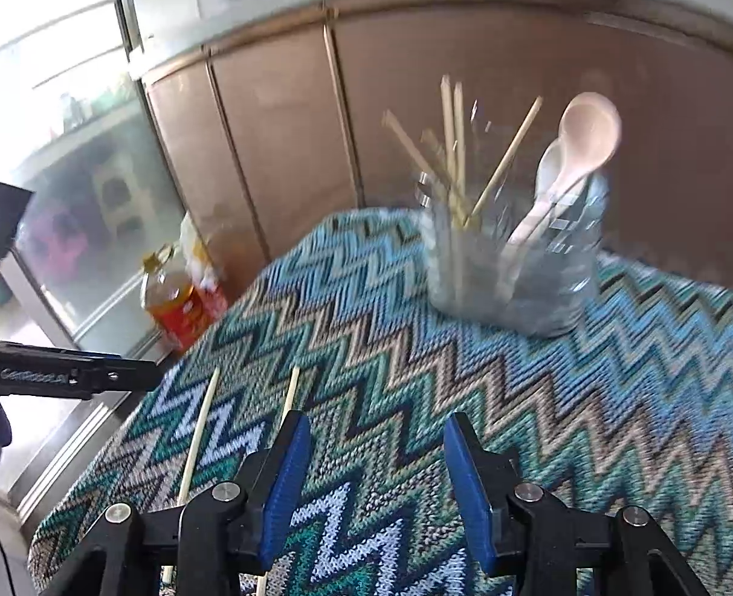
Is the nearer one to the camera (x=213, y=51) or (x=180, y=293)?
(x=213, y=51)

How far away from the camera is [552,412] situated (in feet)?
0.763

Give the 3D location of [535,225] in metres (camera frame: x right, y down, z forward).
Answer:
(0.116, -0.051, 0.235)

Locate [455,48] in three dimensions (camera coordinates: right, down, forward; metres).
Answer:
(0.088, -0.258, 0.311)

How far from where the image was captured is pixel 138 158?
87.8 centimetres

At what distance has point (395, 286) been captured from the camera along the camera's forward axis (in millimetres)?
365

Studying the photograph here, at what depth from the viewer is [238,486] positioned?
75 mm

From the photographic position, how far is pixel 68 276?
77.1 centimetres

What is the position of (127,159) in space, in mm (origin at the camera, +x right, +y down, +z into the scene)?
(-679, -407, 852)

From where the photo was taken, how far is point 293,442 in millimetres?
98

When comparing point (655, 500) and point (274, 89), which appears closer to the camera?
point (655, 500)

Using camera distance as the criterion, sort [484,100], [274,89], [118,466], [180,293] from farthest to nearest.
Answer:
[180,293] → [274,89] → [484,100] → [118,466]

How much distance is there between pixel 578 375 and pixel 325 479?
0.203 m

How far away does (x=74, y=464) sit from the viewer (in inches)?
30.50

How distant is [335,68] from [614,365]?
1.436 feet

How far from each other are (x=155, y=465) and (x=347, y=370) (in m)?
0.183

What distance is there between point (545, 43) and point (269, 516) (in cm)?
39.1

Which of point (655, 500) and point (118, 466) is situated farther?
point (118, 466)

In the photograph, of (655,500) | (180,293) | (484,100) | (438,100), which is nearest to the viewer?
(655,500)

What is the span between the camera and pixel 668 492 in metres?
0.161

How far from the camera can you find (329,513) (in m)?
0.208

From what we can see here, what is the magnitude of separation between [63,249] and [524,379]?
106.6 centimetres

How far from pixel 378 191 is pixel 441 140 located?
0.127 meters
